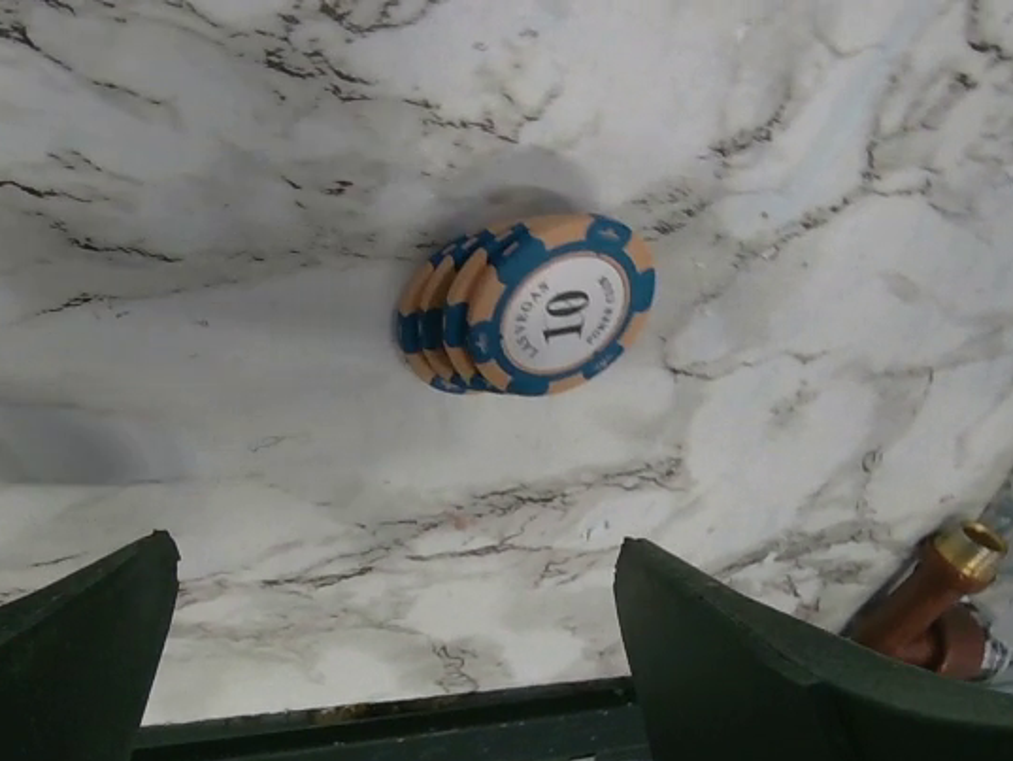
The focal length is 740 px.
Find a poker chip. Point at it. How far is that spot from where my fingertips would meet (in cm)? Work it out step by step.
Where the fingertips would meet: pixel (394, 555), depth ≈ 14.9 cm
Poker chip: pixel (527, 306), depth ≈ 14.2 cm
Ahead = object depth - fingertip depth = 14.2 - 14.9 = -0.7 cm
Right of the fingertips ≈ 2.6 cm
Down from the fingertips ≈ -4.8 cm
Total distance = √(ahead² + right² + down²) = √((-0.7)² + 2.6² + (-4.8)²) = 5.5 cm
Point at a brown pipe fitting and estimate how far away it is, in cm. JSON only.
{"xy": [917, 624], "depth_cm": 32.3}
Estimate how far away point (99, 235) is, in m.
0.124
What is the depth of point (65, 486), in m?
0.156
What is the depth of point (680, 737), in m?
0.113
